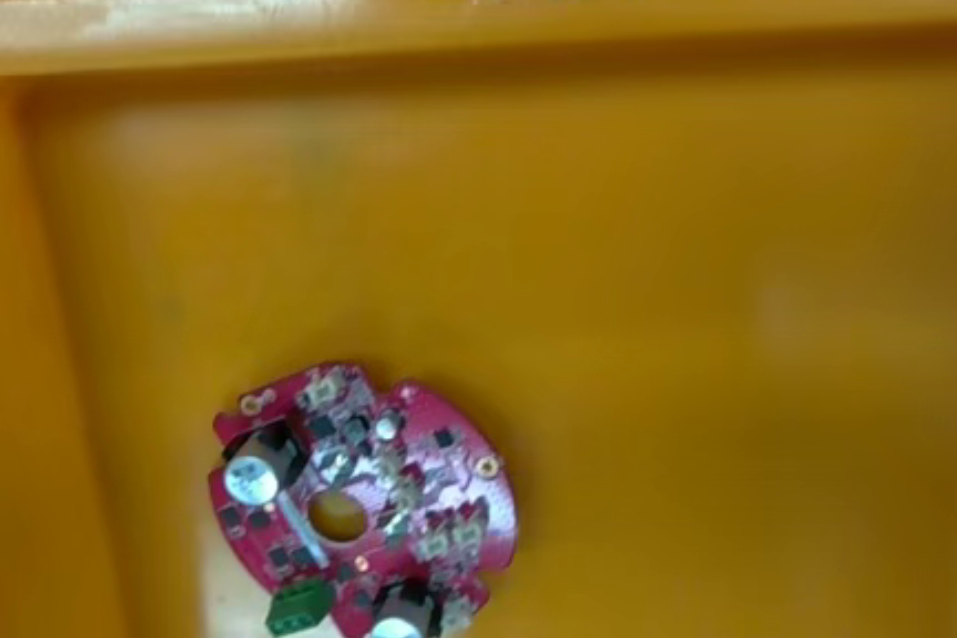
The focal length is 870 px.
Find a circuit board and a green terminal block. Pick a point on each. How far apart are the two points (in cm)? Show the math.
Circuit board: at (419, 501), depth ~ 25.0 cm
Green terminal block: at (300, 605), depth ~ 25.5 cm
Gap across the image ~ 4.8 cm
Depth gap = 25.5 - 25.0 = 0.5 cm
Straight-line distance = sqrt(gap across the image**2 + depth gap**2) = sqrt(4.8**2 + 0.5**2) = 4.8 cm
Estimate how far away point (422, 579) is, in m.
0.260
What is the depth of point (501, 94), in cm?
23.3
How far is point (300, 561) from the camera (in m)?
0.263
